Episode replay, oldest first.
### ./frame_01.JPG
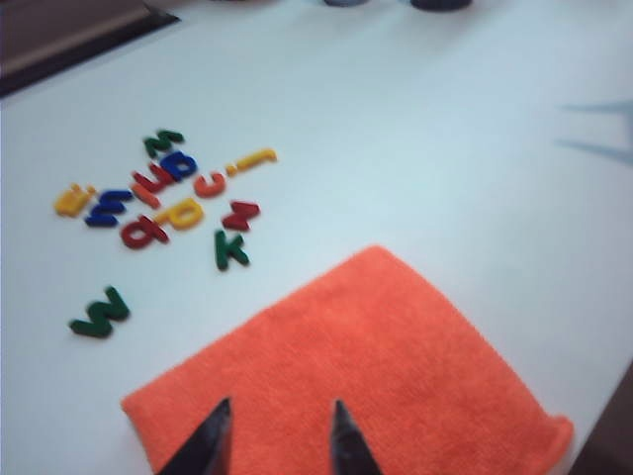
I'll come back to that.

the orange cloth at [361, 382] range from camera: 21 cm.
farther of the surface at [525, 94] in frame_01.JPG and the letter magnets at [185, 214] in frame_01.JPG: The surface at [525, 94] in frame_01.JPG.
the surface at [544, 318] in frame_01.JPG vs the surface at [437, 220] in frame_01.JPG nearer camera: The surface at [544, 318] in frame_01.JPG.
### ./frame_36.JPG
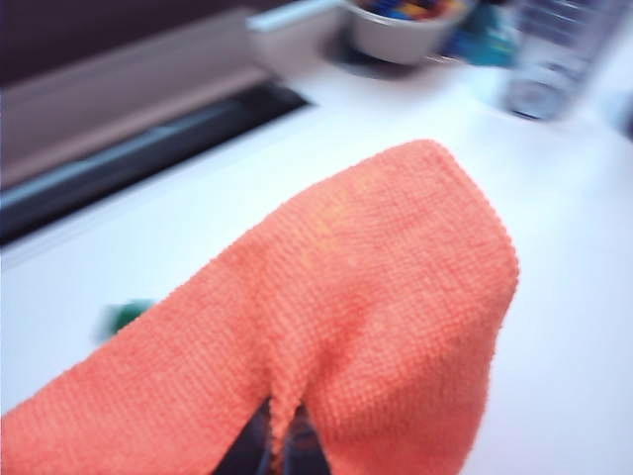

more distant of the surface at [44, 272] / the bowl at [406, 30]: The bowl at [406, 30].
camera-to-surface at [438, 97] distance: 42 cm.
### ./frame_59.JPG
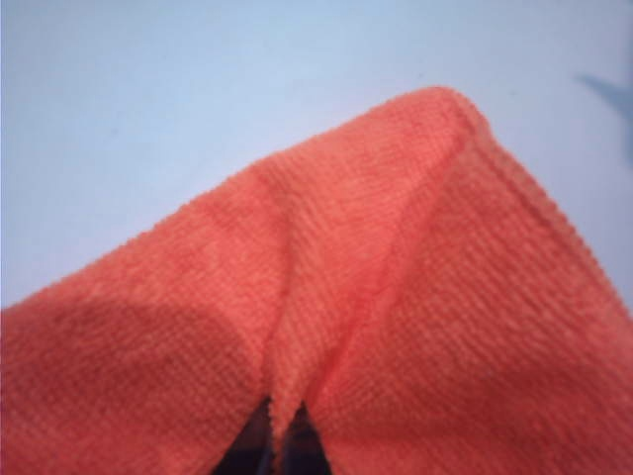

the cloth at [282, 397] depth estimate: 10 cm.
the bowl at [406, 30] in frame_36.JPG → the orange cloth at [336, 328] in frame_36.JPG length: 36 cm.
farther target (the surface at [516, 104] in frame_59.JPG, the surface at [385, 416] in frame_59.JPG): The surface at [516, 104] in frame_59.JPG.
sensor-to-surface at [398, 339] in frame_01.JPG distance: 22 cm.
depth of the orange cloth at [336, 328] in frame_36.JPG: 11 cm.
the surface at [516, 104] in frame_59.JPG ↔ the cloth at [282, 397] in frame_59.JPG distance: 13 cm.
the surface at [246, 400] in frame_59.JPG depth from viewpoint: 10 cm.
